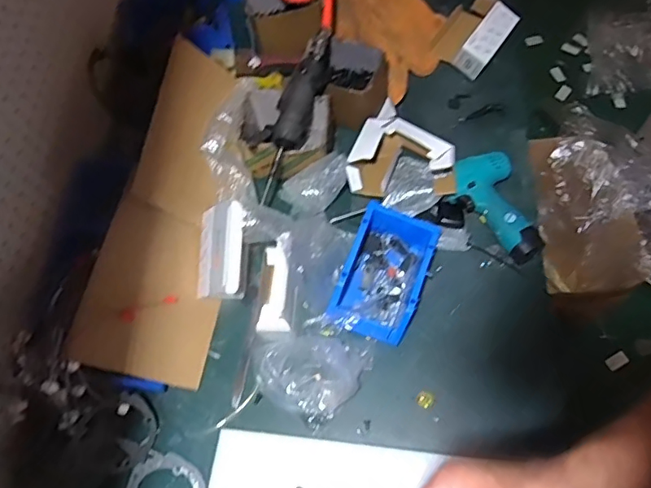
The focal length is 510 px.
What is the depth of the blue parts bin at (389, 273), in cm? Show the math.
Edges: (408, 215), (360, 336)
Real size ≈ 19.5 cm
Size in the image = √((408 − 360)² + (336 − 215)²) = 130 px
Distance from the camera = focal length × real size / size in the image = 510 × 19.5 / 130 = 76.5 cm
